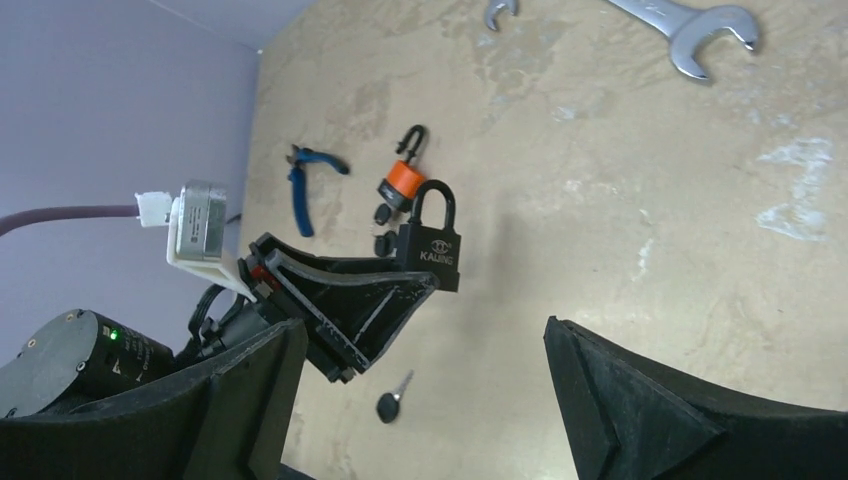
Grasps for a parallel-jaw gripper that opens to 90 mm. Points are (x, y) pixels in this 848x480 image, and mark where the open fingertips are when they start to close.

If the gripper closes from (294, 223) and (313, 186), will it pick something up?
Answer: Yes

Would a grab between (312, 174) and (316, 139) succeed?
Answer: Yes

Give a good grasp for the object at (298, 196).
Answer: [[309, 179], [322, 137]]

